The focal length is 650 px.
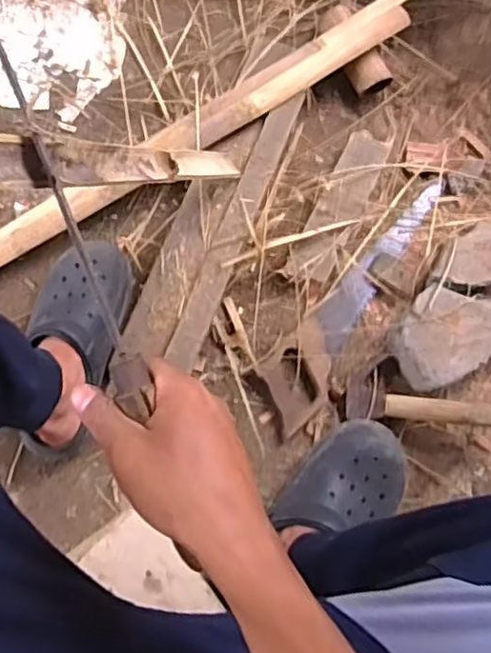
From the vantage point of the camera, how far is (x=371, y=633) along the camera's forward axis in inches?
17.93

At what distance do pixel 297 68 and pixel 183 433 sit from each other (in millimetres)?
667

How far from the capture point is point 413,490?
0.910m

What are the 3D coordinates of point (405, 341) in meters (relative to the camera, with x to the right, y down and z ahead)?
(0.197, 0.014, 0.842)

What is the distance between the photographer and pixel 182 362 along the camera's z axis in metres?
0.819

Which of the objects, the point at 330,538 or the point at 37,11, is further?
the point at 37,11

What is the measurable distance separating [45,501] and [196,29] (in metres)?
0.701

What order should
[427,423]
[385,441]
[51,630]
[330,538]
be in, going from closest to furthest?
[51,630]
[330,538]
[385,441]
[427,423]

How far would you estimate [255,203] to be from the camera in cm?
85.4

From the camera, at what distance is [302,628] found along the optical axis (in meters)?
0.348

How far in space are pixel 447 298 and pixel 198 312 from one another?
316 mm

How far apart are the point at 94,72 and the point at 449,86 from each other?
53.6 centimetres

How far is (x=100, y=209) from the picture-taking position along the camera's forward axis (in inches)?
33.64

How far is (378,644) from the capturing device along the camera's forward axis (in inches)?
17.92

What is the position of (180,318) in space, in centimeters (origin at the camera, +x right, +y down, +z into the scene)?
(-8.5, -1.3, 82.9)

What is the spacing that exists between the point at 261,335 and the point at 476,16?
0.605 m

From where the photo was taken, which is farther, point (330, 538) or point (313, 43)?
point (313, 43)

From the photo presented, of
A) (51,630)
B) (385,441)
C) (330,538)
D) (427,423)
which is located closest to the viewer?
(51,630)

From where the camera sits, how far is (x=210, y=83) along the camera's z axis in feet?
3.036

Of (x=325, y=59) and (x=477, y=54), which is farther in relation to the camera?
(x=477, y=54)

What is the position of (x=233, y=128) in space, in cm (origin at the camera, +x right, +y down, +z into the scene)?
(-1.8, -27.4, 86.1)

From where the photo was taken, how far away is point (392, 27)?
2.888 ft

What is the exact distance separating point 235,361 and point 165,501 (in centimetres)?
53.4
